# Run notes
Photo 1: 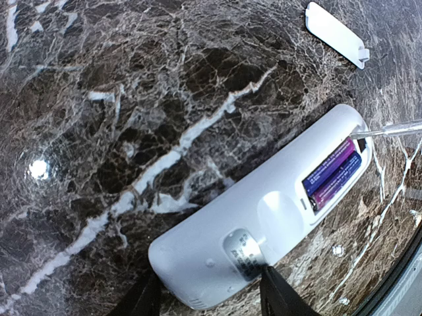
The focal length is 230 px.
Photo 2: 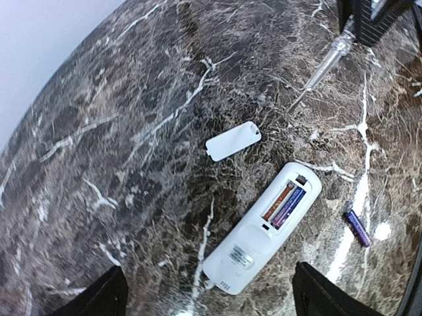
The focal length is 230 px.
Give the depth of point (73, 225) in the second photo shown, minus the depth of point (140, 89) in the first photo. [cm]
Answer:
16.5
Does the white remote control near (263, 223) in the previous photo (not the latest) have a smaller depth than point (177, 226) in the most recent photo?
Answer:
Yes
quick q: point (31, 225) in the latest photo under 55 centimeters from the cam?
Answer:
Yes
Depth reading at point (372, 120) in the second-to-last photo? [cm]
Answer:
14.2
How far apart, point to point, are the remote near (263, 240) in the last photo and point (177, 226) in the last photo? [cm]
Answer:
9.2
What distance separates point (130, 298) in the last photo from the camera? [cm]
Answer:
20.6
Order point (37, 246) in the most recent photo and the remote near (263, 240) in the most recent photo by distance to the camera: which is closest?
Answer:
remote near (263, 240) in the most recent photo
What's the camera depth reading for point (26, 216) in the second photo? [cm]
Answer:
27.7
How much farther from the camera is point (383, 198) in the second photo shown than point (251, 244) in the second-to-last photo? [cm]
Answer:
10.6
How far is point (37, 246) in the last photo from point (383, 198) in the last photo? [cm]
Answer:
45.4
